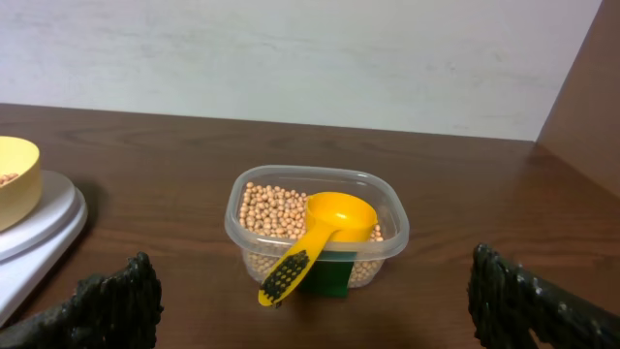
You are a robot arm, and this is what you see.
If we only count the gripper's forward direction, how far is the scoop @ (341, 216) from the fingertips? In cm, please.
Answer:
18.0 centimetres
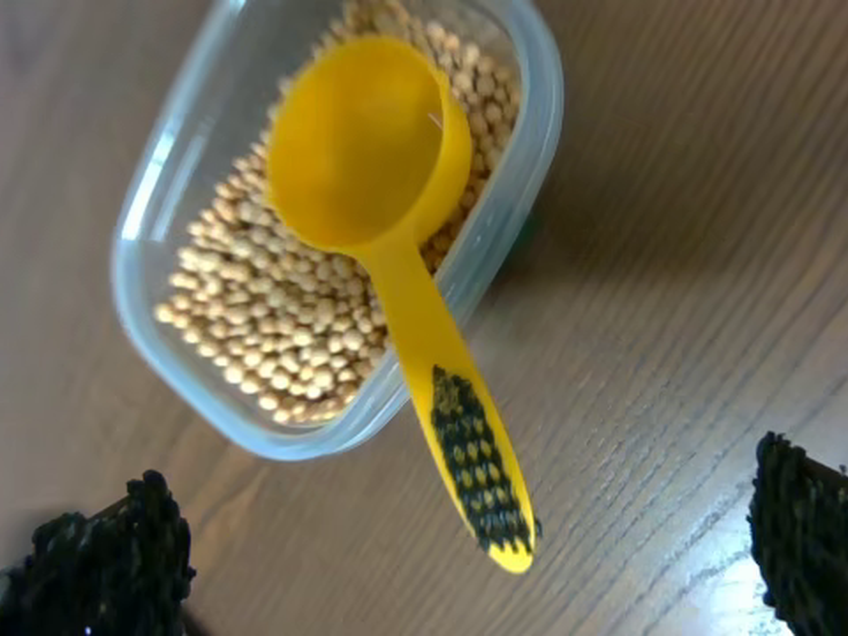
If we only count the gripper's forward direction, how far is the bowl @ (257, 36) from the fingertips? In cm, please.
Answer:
13.7 centimetres
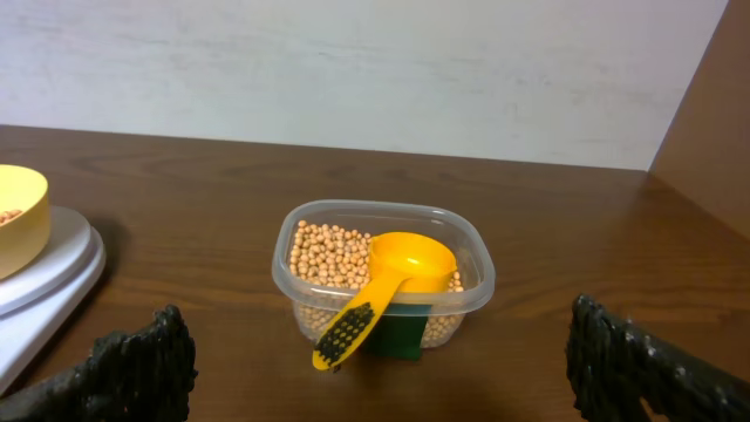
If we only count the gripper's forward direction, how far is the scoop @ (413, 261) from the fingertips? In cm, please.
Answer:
18.0 centimetres
